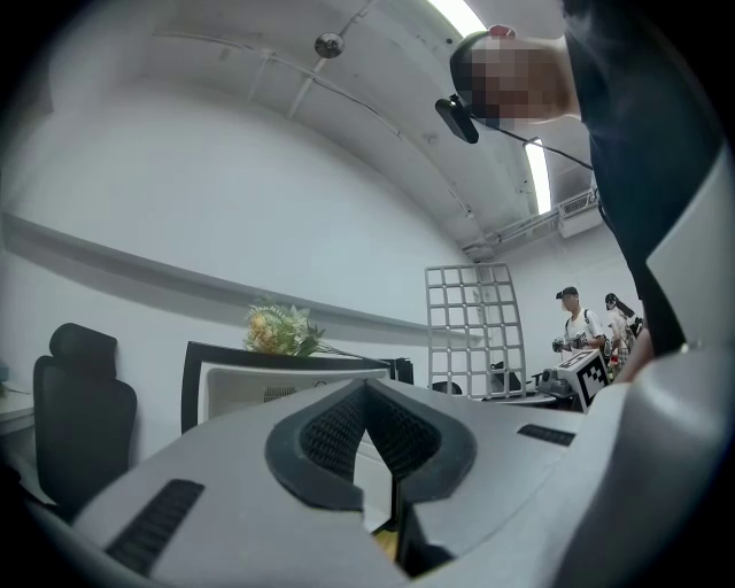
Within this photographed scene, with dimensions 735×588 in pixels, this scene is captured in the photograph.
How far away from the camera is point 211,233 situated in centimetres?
59.2

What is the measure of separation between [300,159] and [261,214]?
24.72 inches

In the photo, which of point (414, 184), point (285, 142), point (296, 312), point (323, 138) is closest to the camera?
point (296, 312)

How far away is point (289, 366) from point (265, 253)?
678mm

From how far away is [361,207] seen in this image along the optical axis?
4.233ft

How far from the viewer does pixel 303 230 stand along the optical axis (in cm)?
90.6

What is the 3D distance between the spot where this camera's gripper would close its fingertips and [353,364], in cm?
23.9

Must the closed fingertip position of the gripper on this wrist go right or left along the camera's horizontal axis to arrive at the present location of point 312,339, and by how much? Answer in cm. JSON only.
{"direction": "left", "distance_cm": 11.1}

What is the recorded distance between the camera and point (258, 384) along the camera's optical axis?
0.348m

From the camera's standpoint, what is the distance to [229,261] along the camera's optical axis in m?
0.622

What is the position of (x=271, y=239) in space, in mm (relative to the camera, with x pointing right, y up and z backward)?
(-458, 263, -775)

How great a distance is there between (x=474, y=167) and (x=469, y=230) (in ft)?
3.265

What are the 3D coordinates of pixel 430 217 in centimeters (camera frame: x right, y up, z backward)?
(90.6, 104.7, -221.5)

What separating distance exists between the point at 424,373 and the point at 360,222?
4.327 feet

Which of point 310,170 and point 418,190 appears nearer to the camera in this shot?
point 310,170

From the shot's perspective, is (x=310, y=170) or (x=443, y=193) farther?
(x=443, y=193)

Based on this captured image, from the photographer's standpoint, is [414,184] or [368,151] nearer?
[368,151]

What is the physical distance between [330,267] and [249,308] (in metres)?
0.467

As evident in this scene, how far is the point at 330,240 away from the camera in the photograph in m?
1.006

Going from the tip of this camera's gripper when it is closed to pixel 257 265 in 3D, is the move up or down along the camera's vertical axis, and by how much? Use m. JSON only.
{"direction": "up", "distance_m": 0.174}

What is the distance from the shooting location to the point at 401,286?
1.320 metres

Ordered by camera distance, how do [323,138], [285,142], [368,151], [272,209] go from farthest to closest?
[368,151]
[323,138]
[285,142]
[272,209]

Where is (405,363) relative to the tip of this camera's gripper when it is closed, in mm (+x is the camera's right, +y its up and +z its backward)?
(91, -117, -284)

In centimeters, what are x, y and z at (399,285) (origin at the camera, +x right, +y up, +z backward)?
(26.2, 5.7, -130.8)

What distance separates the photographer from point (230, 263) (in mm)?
624

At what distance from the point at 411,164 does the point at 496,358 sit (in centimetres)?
316.3

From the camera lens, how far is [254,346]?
274 mm
